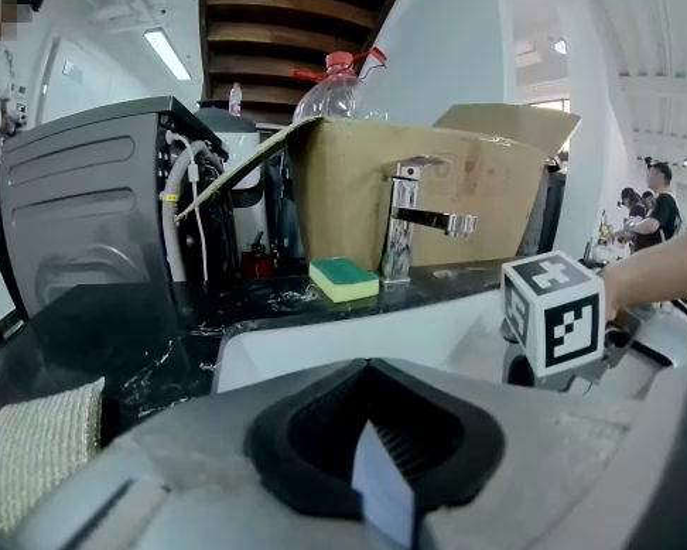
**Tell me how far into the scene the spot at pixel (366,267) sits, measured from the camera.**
35.5 cm

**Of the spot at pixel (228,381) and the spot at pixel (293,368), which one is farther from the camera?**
the spot at pixel (293,368)

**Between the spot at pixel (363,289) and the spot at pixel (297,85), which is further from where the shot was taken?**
the spot at pixel (297,85)

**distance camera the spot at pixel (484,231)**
39.4 cm

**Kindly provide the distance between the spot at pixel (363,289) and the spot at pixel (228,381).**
16.9 cm

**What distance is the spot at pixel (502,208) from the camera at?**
37.4 cm

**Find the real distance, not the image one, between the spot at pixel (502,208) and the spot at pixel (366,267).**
32.9 cm

